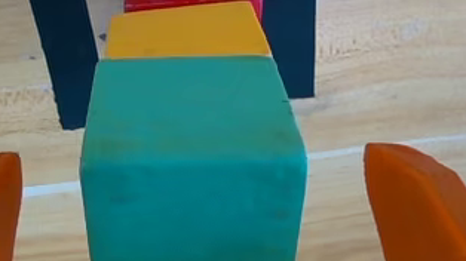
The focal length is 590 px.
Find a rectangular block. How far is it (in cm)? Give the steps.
Pixel: (223, 28)
Endpoints: (108, 32), (259, 27)
Apparent size = sqrt((259 - 108)**2 + (32 - 27)**2) = 151 px
Physical size ~ 3.9 cm
Distance from the camera = focal length * physical size / apparent size = 590 * 3.9 / 151 = 15.2 cm
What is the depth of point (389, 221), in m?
0.13
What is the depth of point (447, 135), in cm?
24.3
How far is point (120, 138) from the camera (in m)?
0.10
